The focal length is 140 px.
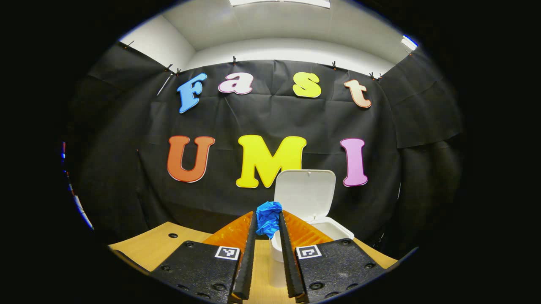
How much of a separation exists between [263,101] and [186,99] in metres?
0.49

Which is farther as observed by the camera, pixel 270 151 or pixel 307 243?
pixel 270 151

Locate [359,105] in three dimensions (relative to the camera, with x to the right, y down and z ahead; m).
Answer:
(0.600, -0.363, 0.678)

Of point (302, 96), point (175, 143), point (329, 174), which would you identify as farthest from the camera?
point (302, 96)

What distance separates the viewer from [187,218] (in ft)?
1.81

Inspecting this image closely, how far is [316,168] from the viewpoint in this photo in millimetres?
626

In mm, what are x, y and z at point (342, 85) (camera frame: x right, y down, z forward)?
(526, -552, 724)

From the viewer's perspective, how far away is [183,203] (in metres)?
0.56

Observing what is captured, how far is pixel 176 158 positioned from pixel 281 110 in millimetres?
646

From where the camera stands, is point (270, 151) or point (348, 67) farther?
point (348, 67)

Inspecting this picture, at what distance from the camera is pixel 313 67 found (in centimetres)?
75.8

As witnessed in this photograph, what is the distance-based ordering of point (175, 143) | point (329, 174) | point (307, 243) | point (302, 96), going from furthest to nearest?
point (302, 96), point (175, 143), point (329, 174), point (307, 243)

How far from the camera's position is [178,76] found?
0.70 metres

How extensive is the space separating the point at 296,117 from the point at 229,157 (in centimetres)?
41.7

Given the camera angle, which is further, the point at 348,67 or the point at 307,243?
the point at 348,67

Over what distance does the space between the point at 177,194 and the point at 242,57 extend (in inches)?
44.42

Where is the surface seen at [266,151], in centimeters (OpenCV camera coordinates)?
(-0.7, -1.8, 64.6)

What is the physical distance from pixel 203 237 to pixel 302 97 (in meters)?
1.02

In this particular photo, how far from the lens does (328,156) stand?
2.084 ft

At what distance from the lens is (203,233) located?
0.54 m

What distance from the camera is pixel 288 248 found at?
0.07 m

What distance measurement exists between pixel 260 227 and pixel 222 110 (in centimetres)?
70.8

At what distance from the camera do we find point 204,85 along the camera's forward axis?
2.286ft
